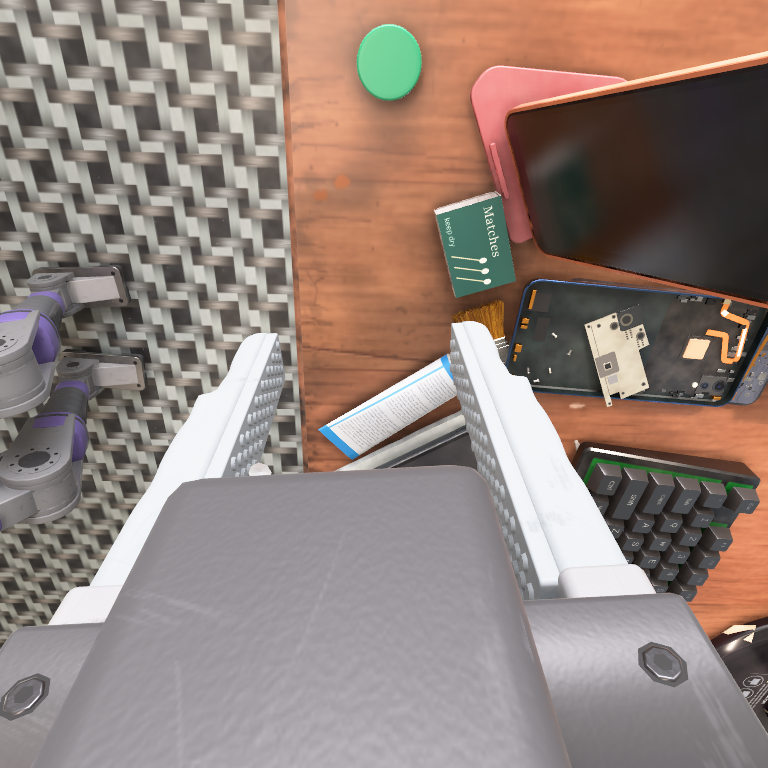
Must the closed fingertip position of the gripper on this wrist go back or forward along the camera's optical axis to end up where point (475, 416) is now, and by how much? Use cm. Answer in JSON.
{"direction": "back", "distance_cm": 4.3}

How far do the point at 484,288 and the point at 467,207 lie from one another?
0.158 ft

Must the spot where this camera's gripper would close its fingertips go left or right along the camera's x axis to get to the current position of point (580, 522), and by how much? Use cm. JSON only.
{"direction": "right", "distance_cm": 3.8}

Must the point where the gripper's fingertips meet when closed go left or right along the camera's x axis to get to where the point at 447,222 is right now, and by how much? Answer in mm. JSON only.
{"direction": "right", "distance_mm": 41}

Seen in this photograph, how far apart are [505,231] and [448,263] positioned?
3.6cm

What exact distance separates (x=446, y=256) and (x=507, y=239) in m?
0.04

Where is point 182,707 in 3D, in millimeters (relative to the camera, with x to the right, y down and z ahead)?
(-12, 20, 32)

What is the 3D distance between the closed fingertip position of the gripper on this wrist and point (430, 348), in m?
0.18

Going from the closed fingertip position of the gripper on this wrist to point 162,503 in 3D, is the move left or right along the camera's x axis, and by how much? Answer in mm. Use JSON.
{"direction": "left", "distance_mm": 35}

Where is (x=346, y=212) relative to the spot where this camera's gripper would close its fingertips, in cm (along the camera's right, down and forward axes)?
(-1.6, -8.8, 13.0)

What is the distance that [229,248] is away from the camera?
1.05m

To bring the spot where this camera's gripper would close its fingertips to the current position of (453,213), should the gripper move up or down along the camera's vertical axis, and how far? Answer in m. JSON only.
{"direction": "up", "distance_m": 0.083}

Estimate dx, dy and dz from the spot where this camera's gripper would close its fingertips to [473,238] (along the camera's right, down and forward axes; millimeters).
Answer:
(56, -71, 123)

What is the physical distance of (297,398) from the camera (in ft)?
4.04

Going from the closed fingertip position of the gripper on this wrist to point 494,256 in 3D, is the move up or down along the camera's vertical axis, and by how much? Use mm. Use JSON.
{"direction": "up", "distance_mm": 62}

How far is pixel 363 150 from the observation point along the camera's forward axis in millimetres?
282

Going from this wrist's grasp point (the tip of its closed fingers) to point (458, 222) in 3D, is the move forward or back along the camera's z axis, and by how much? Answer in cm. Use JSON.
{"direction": "forward", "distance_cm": 11.9}

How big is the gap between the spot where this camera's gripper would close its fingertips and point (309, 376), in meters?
0.19

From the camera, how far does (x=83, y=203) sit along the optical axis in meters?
1.01

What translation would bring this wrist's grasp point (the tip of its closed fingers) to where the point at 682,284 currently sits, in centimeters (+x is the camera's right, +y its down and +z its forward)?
(12.8, -3.0, 4.5)
